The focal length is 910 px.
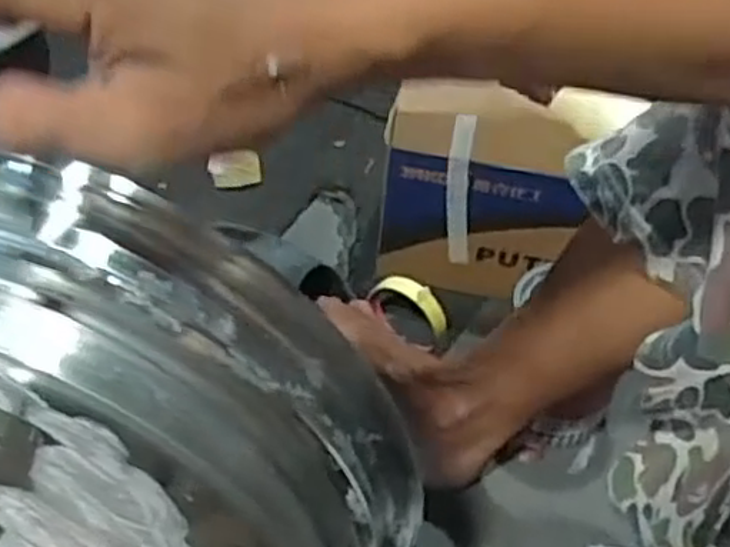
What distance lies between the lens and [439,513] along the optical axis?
2.485 ft

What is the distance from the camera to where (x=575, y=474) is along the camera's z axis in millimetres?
808

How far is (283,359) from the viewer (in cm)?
40.7

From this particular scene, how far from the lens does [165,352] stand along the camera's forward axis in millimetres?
377

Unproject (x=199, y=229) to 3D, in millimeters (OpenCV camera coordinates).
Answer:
(-71, -19, 387)

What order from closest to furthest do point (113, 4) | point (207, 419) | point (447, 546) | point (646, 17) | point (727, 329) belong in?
point (113, 4) < point (646, 17) < point (207, 419) < point (727, 329) < point (447, 546)

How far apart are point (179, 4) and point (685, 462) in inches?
19.06

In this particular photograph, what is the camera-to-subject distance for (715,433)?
1.891ft

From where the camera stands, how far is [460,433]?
0.714 metres

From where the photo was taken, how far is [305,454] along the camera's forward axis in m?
0.410

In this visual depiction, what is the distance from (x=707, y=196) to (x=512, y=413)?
24.7 centimetres

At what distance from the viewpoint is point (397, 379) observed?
2.478 feet

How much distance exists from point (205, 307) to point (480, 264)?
0.567 metres

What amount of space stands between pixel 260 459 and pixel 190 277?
8.7 cm

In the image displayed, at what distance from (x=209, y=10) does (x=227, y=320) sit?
0.166 meters

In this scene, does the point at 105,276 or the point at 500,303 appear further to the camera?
the point at 500,303

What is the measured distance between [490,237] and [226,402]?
544 millimetres

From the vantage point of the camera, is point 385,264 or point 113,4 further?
point 385,264

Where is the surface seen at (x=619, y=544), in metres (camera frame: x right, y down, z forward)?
(0.207, 0.221, 0.754)

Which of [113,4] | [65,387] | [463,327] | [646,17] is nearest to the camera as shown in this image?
[113,4]

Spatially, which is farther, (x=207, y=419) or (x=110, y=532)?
(x=207, y=419)

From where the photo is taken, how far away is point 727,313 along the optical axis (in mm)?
489

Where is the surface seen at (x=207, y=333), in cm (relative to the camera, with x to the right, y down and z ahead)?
(-6.6, 2.5, 38.1)
